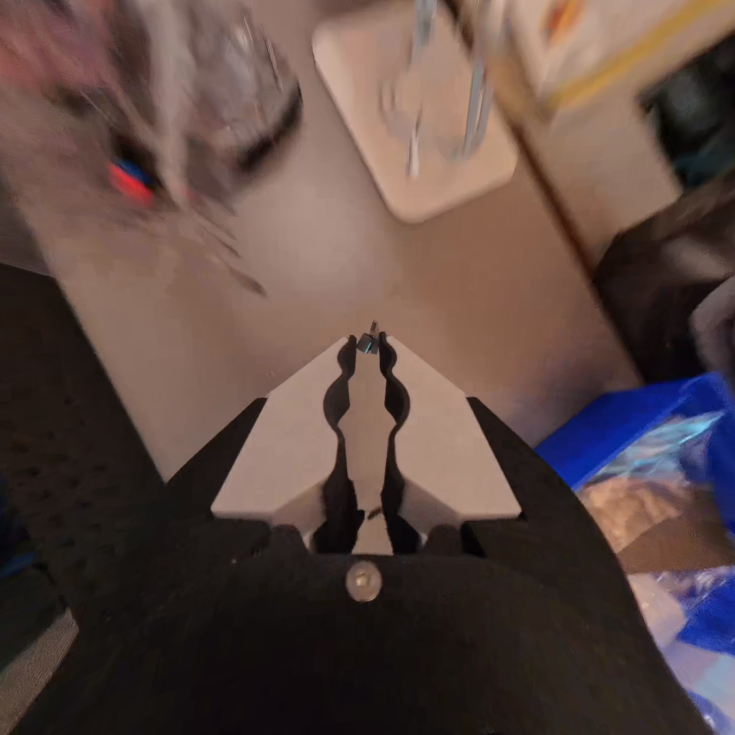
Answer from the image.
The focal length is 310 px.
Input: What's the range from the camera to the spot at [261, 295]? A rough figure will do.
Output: The depth is 12 in.
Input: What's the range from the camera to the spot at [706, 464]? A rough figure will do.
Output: The depth is 11 in.
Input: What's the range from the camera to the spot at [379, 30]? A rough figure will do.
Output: The depth is 14 in.
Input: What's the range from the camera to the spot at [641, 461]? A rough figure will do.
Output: The depth is 11 in.
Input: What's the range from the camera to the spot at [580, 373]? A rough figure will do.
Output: The depth is 14 in.
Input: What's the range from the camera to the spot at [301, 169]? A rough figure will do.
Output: The depth is 13 in.
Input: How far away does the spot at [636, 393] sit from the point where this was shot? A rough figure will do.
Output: Its depth is about 12 in.
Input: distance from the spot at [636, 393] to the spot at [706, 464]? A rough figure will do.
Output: Looks like 3 in.
